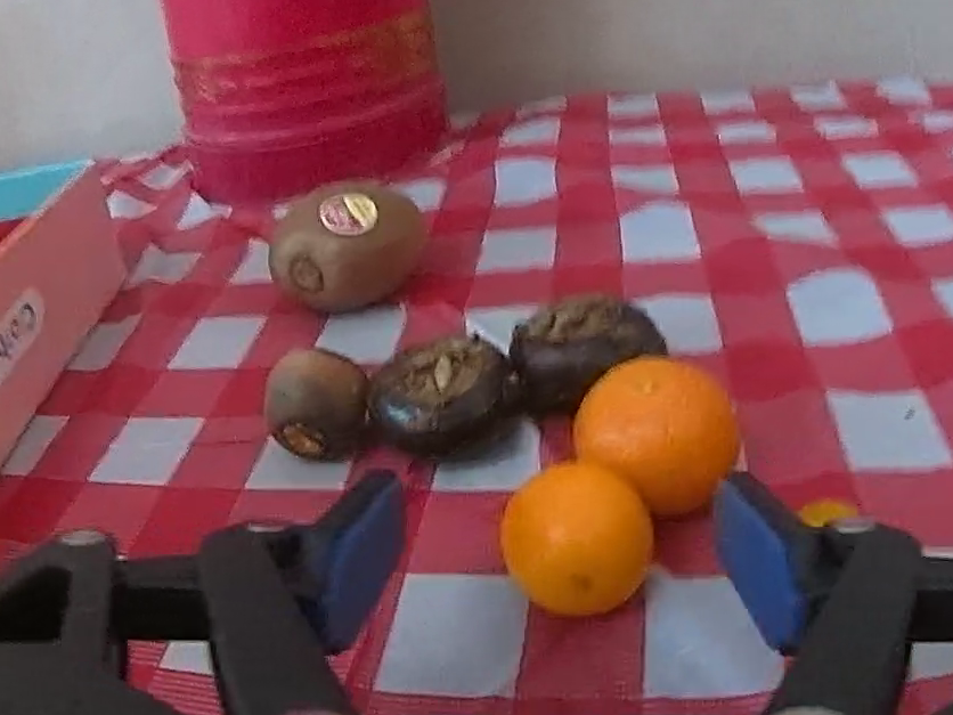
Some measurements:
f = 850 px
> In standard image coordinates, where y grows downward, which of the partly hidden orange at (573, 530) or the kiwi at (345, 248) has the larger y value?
the partly hidden orange
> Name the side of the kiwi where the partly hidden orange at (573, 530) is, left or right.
right
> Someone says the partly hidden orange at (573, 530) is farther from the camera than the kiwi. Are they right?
no
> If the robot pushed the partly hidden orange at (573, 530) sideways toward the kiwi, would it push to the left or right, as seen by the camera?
left
